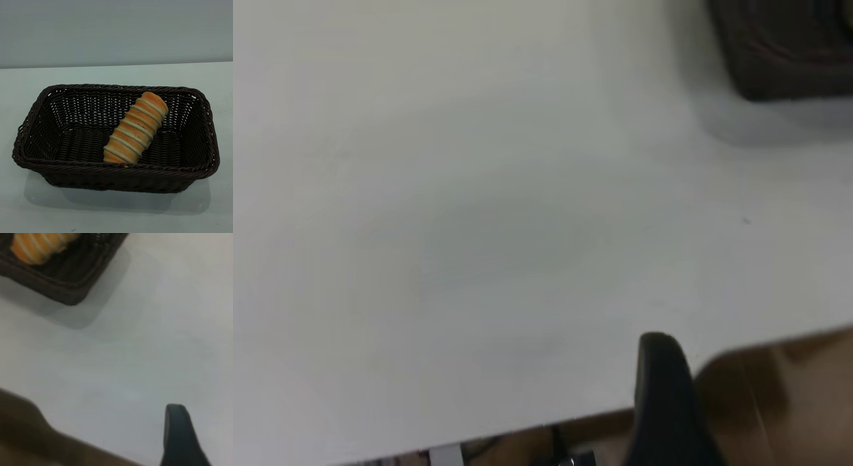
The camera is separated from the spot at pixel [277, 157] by 46.6 centimeters.
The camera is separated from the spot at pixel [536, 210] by 44.8 centimeters.
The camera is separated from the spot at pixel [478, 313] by 42.1 centimeters.
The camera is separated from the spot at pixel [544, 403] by 40.0 centimeters.
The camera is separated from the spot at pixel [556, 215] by 44.6 centimeters.
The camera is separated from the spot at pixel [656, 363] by 11.1 centimeters.
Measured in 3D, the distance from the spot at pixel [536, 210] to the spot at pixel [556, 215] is 1.5 centimeters.
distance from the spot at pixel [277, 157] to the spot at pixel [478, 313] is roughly 20.4 centimeters
